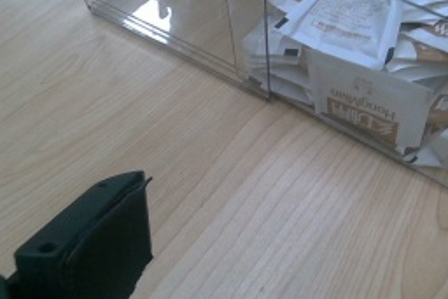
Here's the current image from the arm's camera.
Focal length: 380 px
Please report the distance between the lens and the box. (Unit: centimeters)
18.9
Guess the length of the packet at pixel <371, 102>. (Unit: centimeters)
6.5
